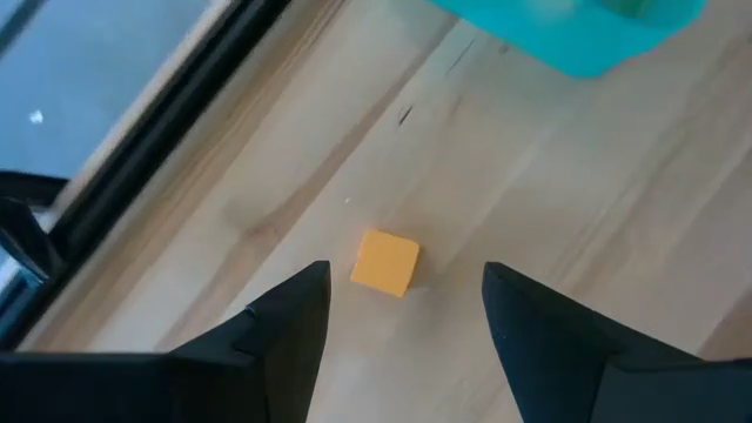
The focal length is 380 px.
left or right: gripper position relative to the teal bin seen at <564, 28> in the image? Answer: left
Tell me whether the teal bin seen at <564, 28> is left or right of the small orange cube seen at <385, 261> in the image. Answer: right
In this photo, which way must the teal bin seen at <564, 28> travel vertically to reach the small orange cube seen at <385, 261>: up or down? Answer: down
